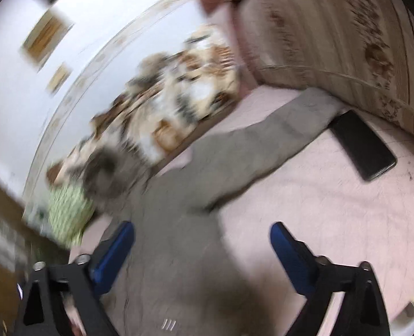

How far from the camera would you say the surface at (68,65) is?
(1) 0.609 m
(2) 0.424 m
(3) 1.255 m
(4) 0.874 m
1
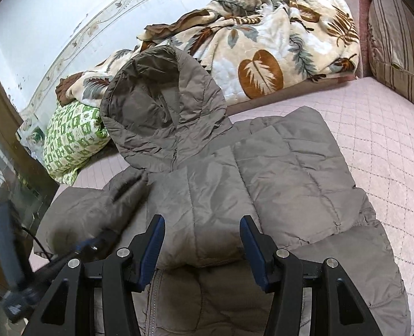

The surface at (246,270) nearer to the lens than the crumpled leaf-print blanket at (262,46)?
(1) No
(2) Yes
2
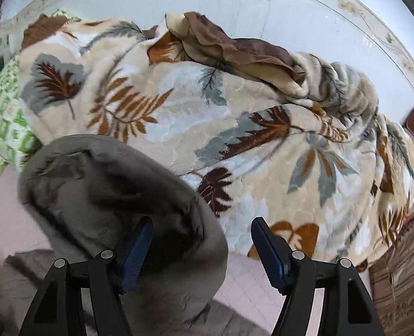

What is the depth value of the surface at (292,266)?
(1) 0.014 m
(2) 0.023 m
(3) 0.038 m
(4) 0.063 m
4
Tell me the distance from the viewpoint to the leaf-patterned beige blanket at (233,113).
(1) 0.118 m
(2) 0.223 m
2
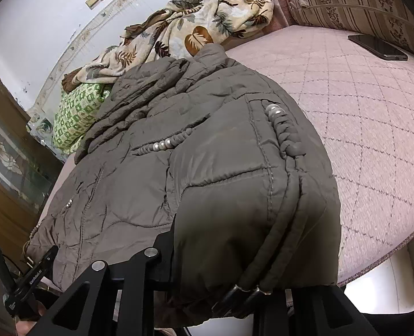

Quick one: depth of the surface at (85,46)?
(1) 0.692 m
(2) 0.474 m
1
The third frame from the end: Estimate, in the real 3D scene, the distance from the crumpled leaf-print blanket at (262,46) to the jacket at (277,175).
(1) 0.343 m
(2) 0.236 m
1
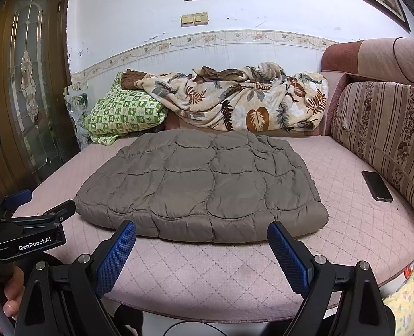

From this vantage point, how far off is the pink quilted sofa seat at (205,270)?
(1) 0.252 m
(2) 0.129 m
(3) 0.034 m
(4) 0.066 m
1
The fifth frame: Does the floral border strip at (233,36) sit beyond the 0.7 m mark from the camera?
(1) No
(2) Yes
2
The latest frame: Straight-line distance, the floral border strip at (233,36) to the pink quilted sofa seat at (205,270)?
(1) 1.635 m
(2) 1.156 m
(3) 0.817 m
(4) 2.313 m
2
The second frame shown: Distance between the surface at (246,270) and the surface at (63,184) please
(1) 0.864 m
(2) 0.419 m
1
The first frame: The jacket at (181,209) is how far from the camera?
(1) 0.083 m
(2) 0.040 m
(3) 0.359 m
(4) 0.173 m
3
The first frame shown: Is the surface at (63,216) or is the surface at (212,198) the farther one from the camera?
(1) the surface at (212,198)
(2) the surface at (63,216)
2
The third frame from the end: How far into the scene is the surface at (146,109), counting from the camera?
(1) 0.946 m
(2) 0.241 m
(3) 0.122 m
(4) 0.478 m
2
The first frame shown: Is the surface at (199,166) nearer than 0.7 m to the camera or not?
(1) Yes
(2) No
1
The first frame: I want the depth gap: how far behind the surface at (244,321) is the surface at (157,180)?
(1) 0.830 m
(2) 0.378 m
2
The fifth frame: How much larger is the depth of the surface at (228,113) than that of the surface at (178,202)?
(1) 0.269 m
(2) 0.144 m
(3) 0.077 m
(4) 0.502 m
4
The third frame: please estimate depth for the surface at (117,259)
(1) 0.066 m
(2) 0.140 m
1
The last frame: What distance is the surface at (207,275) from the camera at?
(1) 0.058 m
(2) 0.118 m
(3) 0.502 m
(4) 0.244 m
4
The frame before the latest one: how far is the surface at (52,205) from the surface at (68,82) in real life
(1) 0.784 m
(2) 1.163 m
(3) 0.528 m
1
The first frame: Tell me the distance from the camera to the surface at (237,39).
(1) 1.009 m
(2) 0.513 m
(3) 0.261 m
2
